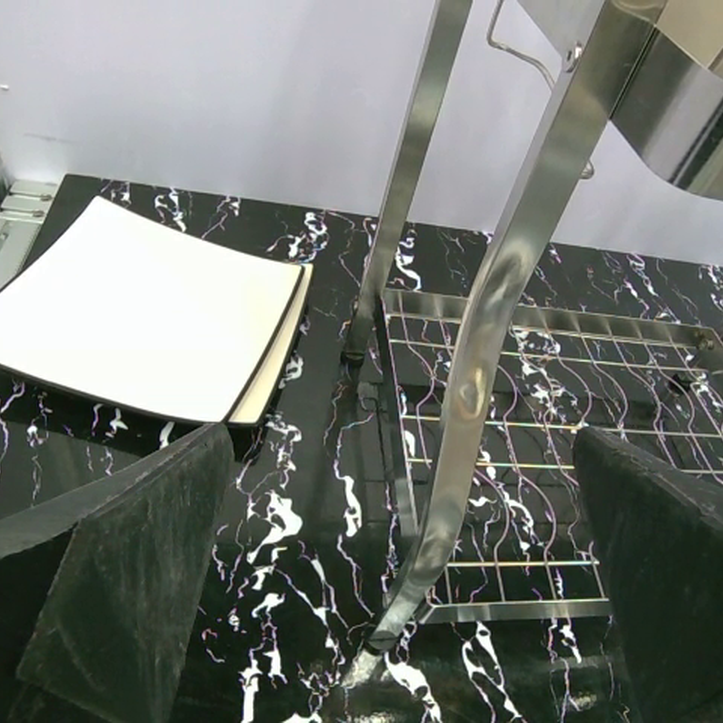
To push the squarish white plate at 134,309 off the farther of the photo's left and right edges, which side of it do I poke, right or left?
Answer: Left.
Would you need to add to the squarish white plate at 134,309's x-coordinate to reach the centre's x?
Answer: Yes.
